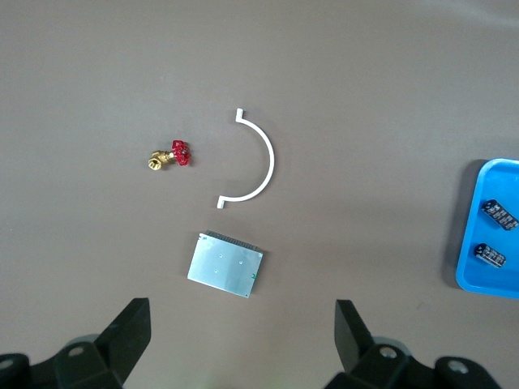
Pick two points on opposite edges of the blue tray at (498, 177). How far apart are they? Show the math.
Physical size ~ 25.4 cm
Opposite edges: (487, 162), (487, 293)
Size in pixels = 293 - 162 = 131 px
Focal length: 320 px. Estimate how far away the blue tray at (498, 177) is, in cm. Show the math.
Depth = focal length * physical size / size in pixels = 320 * 25.4 / 131 = 62.0 cm
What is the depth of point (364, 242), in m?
0.638
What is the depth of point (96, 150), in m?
0.644
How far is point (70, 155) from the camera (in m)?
0.648
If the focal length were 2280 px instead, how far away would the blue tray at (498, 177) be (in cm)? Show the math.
Depth = focal length * physical size / size in pixels = 2280 * 25.4 / 131 = 442.1 cm
